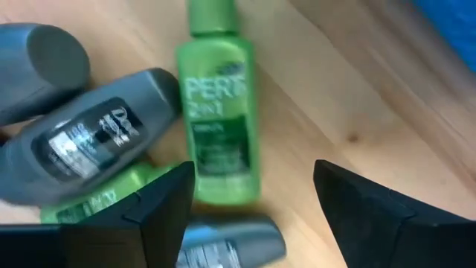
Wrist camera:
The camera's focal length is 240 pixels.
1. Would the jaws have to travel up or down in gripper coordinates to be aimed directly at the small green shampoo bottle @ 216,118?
Up.
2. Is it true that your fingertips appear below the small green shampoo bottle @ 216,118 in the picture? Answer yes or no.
Yes.
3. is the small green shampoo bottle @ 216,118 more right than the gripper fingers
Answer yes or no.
No
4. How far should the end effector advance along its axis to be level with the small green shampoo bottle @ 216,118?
Approx. 0.009 m.
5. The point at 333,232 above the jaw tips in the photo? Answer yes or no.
No.
